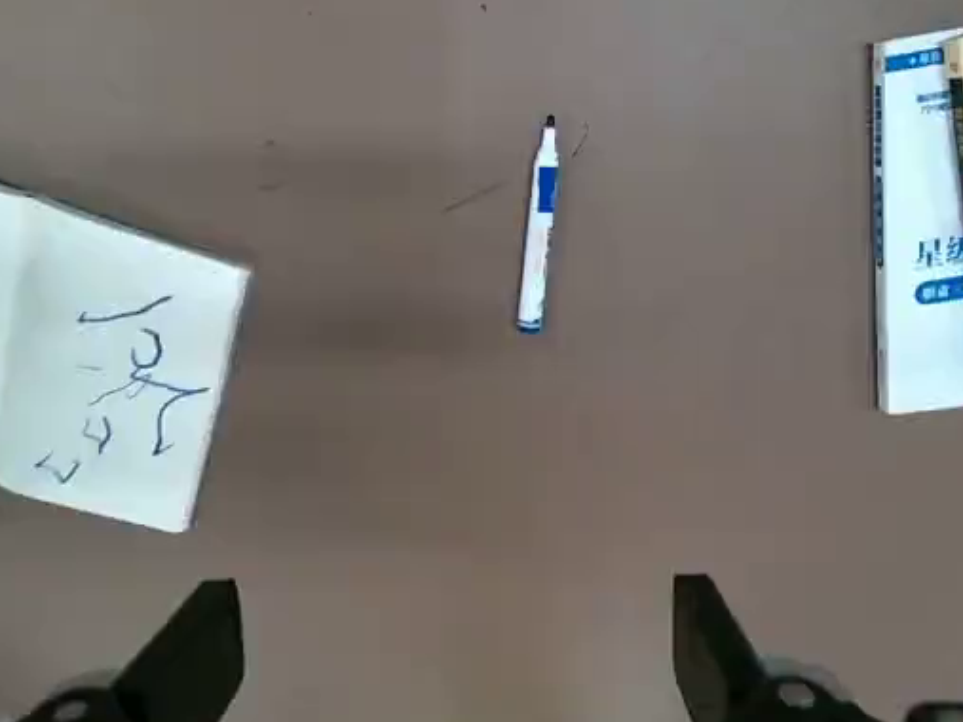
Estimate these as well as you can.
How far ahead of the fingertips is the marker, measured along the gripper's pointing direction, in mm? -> In the gripper's forward direction, the gap from the tips to the marker measures 316 millimeters.
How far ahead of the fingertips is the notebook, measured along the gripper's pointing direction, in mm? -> In the gripper's forward direction, the gap from the tips to the notebook measures 341 millimeters.
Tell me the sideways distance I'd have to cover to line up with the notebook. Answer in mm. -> I need to move sideways to line up with the notebook, and the move is 292 millimeters left.
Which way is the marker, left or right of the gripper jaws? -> To reach the marker, the hand has to go right.
